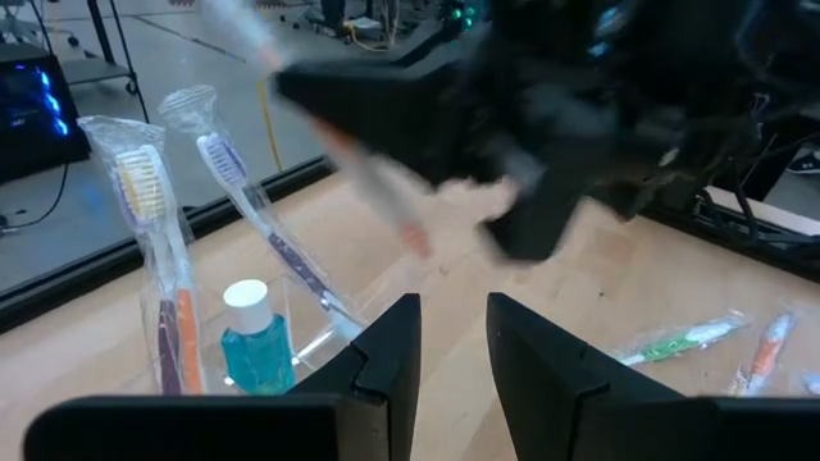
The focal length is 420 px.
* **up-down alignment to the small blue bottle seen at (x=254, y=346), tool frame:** Down by 8 centimeters
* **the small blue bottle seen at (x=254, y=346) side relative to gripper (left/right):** Left
